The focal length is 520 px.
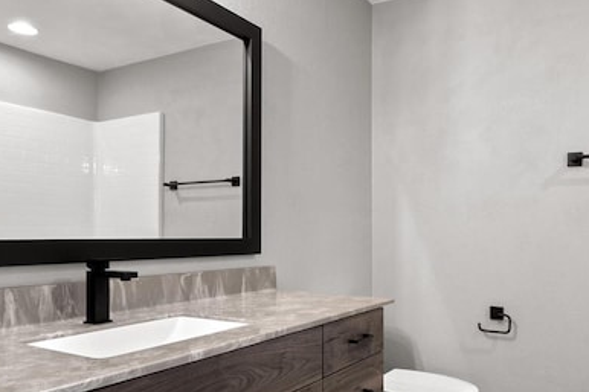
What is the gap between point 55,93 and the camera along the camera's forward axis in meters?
1.47

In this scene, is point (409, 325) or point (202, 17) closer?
point (202, 17)

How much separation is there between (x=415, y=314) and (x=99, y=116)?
1885 mm

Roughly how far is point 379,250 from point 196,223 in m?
1.36

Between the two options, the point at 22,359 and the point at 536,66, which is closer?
the point at 22,359

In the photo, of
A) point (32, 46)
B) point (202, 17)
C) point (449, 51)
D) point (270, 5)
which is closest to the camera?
point (32, 46)

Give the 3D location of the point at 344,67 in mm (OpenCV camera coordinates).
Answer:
(263, -651, 2719)

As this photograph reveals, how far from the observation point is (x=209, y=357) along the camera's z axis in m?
1.06

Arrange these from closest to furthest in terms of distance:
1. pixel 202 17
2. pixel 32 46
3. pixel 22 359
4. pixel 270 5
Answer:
pixel 22 359
pixel 32 46
pixel 202 17
pixel 270 5

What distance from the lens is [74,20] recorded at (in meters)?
1.52

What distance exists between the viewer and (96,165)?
1541 millimetres

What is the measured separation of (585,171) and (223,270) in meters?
1.69

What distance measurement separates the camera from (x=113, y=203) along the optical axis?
1.56 meters

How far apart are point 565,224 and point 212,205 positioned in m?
1.62

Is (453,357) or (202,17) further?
(453,357)

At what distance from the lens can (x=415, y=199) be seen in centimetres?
279

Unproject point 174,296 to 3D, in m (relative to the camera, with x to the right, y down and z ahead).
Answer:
(-0.38, 0.33, 1.70)

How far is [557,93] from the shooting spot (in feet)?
7.83

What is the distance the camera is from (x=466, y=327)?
255 cm

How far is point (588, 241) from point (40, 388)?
2267mm

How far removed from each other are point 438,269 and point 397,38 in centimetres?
129

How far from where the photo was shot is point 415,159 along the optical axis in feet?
9.20

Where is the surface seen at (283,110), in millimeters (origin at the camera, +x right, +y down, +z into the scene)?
(-41, -358, 2266)
